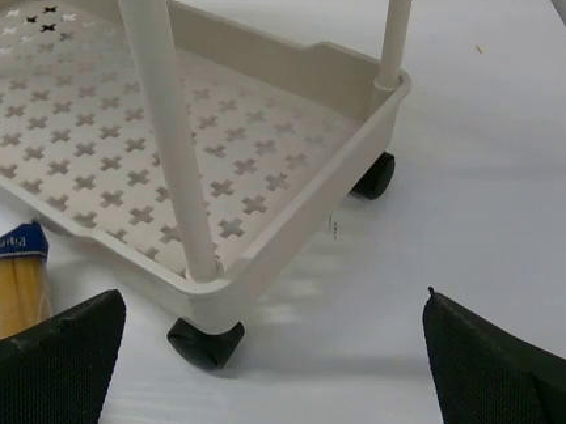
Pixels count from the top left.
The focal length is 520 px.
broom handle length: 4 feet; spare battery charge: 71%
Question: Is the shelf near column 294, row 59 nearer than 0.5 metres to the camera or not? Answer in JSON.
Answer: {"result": true}

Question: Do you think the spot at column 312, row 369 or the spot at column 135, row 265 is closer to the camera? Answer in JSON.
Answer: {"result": "spot at column 135, row 265"}

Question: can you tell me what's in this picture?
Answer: a cream plastic rack or trolley with black wheels stands on a pale surface, with a yellow packet to its left and two dark gripper fingers at the bottom corners.

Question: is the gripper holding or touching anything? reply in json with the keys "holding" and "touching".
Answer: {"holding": null, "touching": null}

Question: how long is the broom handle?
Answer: the broom handle is 4 feet long.

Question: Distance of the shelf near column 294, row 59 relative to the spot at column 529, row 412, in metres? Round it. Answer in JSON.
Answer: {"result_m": 0.32}

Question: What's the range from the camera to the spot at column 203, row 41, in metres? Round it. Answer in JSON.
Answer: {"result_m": 0.40}

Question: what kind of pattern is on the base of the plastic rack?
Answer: it's covered in rows of small cross-shaped holes.

